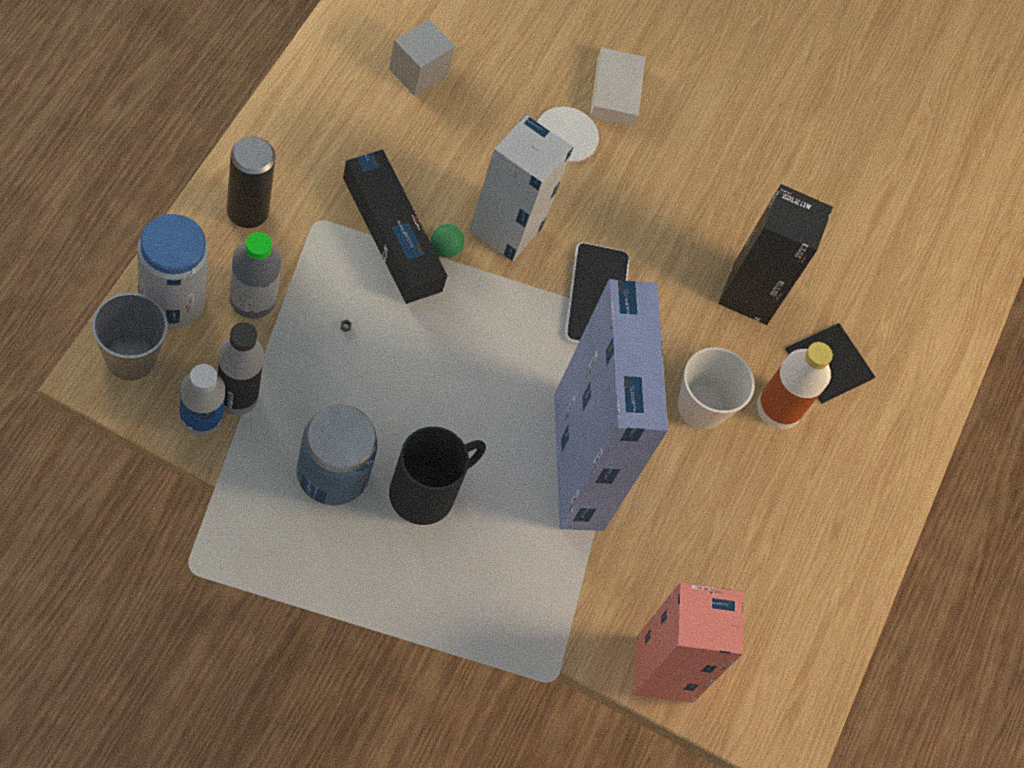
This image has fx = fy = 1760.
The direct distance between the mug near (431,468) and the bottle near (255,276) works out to 0.31 m.
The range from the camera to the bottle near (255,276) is 2.05 m.
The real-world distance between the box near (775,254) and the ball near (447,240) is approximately 0.41 m.
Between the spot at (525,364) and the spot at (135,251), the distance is 1.09 m.
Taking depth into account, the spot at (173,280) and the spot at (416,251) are 0.32 m apart.
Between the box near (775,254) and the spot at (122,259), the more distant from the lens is the spot at (122,259).
